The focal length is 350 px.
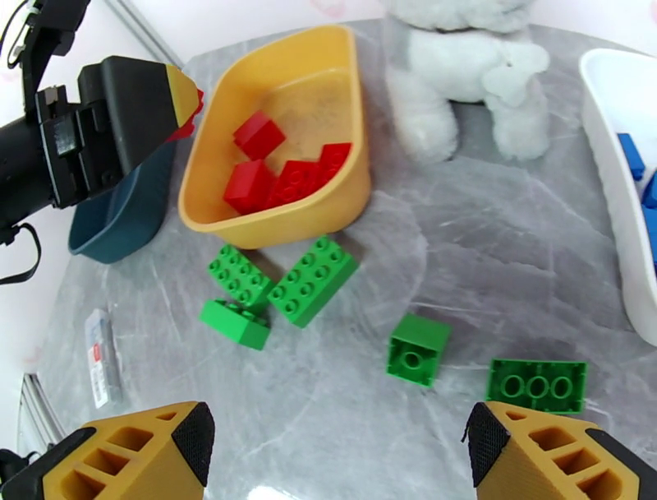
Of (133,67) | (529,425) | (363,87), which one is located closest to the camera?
(529,425)

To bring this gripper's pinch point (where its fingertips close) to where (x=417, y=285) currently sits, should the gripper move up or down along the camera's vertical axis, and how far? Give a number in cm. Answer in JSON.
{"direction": "up", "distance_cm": 2.6}

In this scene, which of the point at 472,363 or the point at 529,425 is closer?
the point at 529,425

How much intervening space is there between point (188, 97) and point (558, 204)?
0.842 ft

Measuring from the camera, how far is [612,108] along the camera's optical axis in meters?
0.216

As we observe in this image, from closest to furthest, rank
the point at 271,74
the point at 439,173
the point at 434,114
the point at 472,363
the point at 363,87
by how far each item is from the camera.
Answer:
the point at 472,363, the point at 434,114, the point at 439,173, the point at 363,87, the point at 271,74

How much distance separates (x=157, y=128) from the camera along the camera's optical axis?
0.465ft

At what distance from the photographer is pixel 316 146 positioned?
32.2 centimetres

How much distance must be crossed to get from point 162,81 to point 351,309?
19.2 cm

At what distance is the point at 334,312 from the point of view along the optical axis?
0.251 metres

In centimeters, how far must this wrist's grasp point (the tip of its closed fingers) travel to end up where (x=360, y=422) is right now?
13.8

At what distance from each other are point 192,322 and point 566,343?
1.003ft

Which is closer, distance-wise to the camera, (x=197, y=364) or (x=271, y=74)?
(x=197, y=364)

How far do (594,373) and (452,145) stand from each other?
0.659ft

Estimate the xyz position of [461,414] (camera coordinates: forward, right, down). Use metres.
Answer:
(0.190, 0.078, 0.102)

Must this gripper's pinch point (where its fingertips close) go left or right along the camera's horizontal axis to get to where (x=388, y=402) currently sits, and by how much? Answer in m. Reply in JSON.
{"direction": "right", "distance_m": 0.031}

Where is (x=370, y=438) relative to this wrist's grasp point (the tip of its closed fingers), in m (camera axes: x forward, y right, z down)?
(0.114, 0.020, 0.074)

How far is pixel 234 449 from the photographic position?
0.761 feet

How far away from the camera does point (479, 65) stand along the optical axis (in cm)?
18.7

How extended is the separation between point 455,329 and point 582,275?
0.330 ft

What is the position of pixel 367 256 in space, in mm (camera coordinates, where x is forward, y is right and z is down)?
(260, 23, 3)

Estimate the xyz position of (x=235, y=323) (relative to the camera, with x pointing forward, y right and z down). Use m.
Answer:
(0.241, -0.074, 0.052)

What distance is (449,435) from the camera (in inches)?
7.36

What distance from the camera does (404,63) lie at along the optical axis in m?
0.215

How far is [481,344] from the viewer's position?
20.4 centimetres

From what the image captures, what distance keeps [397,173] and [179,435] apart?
254mm

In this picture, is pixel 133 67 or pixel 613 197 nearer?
pixel 133 67
